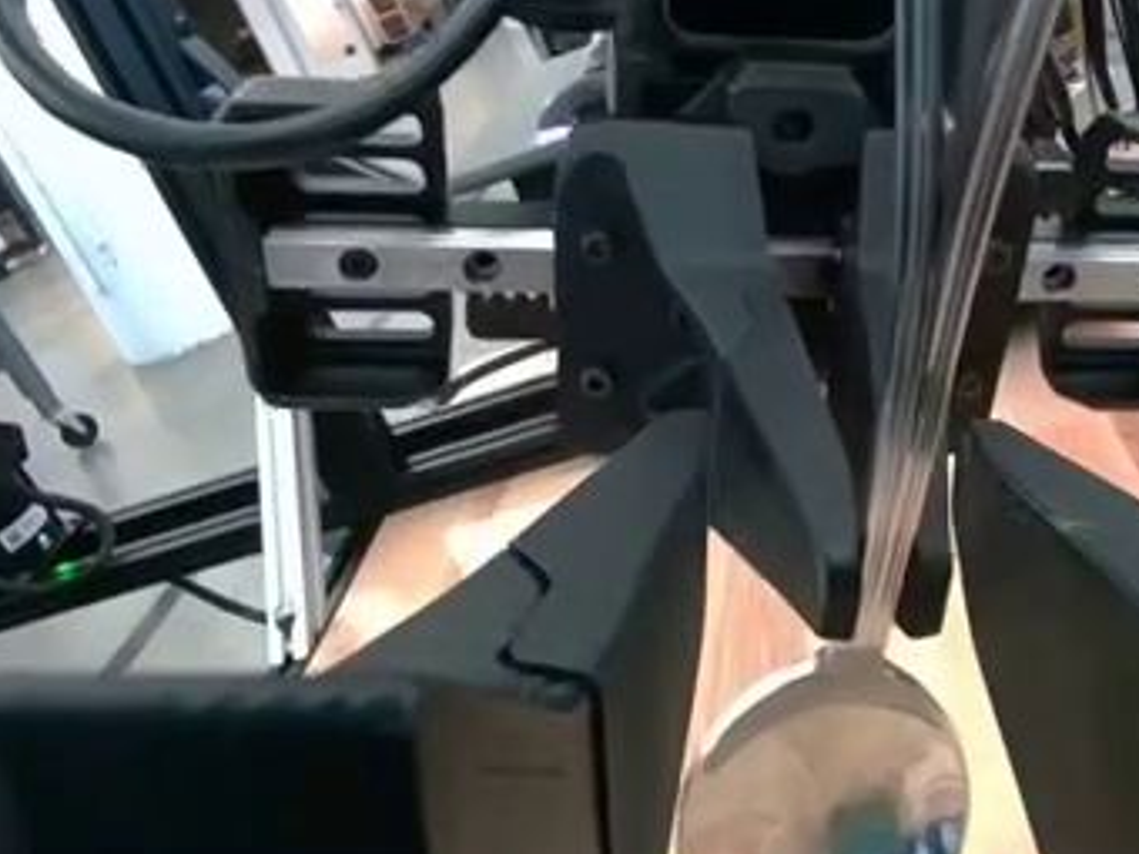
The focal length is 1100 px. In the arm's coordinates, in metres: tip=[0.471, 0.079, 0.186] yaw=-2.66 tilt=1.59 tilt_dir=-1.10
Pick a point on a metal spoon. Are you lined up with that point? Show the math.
Metal spoon: at (825, 788)
Going straight down, the gripper lands at: (873, 549)
Gap right in the picture ≈ -0.016 m
Gap up in the picture ≈ 0.003 m
Picture right, in the arm's axes = (cos(yaw), sin(yaw)) = (cos(-2.66), sin(-2.66)) = (-0.886, -0.463)
Picture up, in the arm's axes = (-sin(yaw), cos(yaw)) = (0.463, -0.886)
Move = gap right × picture right + gap up × picture up = -0.016 × (-0.886, -0.463) + 0.003 × (0.463, -0.886) = (0.016, 0.005) m
New position = tip + move = (0.471, 0.079) + (0.016, 0.005) = (0.487, 0.084) m
Distance to move = √(0.016² + 0.005²) = 0.017 m
Lined up (within 0.02 m)? 0.017 < 0.02, so yes
